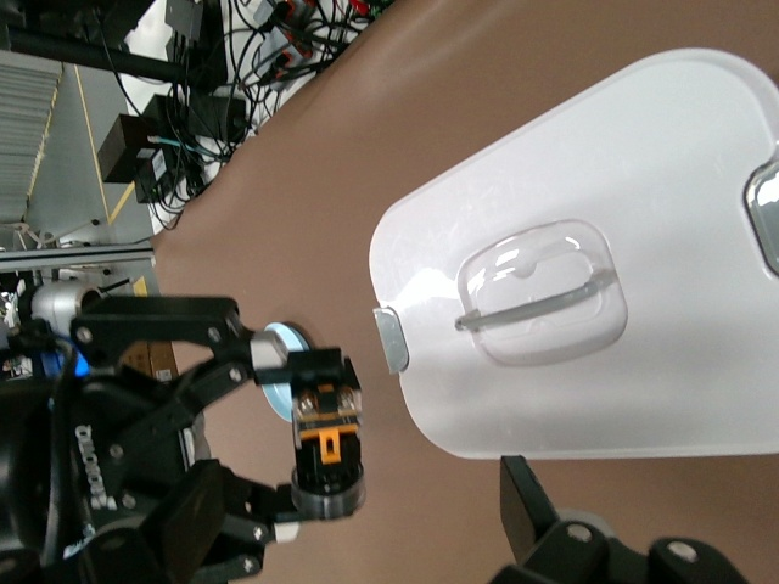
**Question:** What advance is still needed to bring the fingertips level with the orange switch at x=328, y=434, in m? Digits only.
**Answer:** 0.042

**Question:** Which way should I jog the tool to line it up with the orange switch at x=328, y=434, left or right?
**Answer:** left

